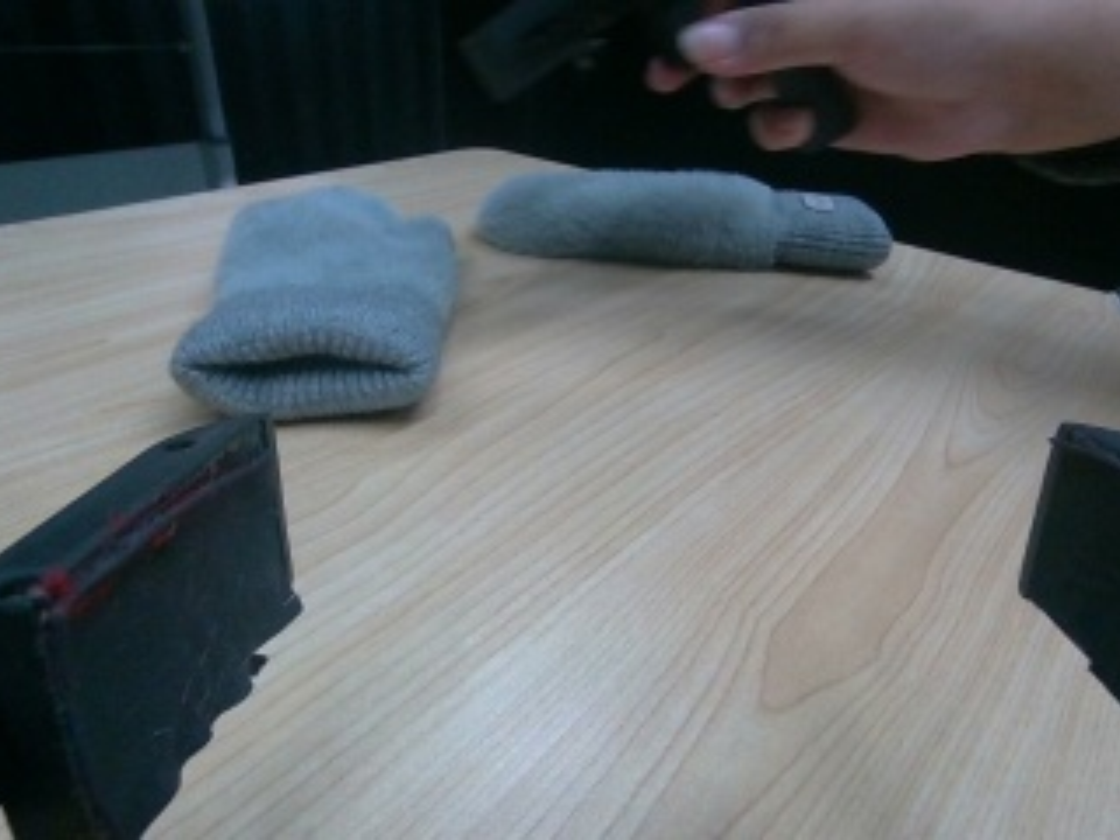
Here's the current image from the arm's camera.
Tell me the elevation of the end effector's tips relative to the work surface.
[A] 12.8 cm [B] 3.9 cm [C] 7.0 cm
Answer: [C] 7.0 cm
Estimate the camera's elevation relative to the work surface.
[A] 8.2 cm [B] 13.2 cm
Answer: [B] 13.2 cm
